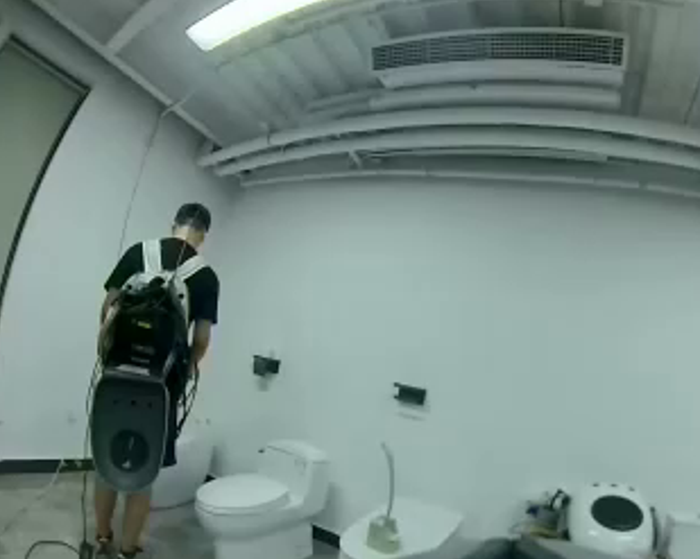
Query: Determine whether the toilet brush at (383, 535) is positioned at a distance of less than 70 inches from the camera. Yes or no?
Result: yes
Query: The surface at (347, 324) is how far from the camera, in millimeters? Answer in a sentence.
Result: The depth of the surface at (347, 324) is 2332 millimeters.
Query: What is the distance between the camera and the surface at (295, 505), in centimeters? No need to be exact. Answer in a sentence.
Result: The surface at (295, 505) is at a depth of 165 centimeters.
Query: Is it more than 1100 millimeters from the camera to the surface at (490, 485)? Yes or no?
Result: yes
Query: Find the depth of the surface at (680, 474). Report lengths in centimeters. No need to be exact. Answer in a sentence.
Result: Seen from the camera, the surface at (680, 474) lies at a depth of 91 centimeters.
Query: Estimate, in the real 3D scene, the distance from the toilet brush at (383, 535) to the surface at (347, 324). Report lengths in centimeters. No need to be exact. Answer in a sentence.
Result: The 3D distance between the toilet brush at (383, 535) and the surface at (347, 324) comes to 141 centimeters.
